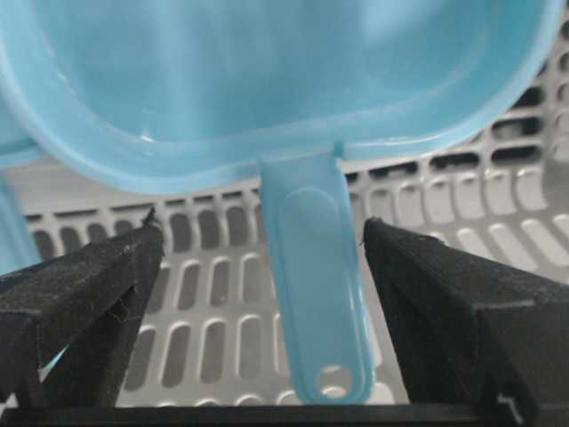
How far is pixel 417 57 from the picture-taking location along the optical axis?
6.39 inches

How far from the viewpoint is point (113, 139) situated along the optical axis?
0.166m

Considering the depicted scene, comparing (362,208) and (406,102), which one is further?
(362,208)

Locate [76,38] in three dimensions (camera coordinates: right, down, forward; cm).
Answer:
(-5.7, -4.9, 16.2)

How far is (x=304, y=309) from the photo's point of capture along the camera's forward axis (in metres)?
0.160

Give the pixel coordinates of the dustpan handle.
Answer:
(316, 294)

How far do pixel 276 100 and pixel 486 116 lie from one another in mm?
60

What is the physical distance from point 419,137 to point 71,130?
0.308 feet

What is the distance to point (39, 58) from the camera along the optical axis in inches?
6.15

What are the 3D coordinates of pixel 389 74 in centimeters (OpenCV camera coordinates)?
(3.4, -3.9, 16.5)

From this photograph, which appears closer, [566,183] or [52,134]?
[52,134]

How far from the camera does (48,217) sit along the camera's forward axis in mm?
204

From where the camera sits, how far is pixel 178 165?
0.532 ft

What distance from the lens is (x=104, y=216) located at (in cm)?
20.8

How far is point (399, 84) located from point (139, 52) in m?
0.077

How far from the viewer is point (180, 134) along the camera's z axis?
6.76 inches
